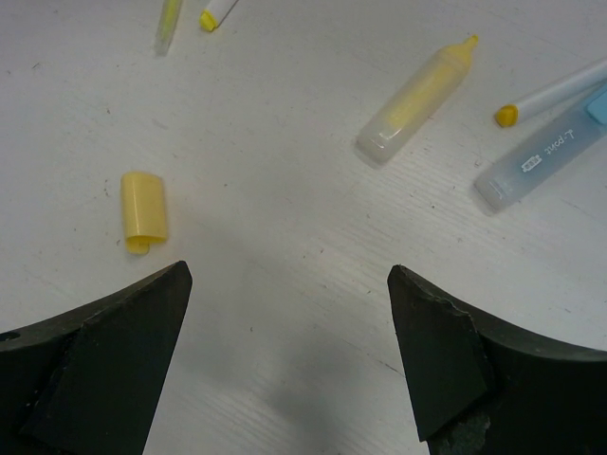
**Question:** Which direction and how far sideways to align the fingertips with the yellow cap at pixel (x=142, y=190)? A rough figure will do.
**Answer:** 9 centimeters left.

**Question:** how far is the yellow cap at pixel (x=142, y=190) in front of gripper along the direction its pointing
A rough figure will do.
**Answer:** Around 7 centimeters.

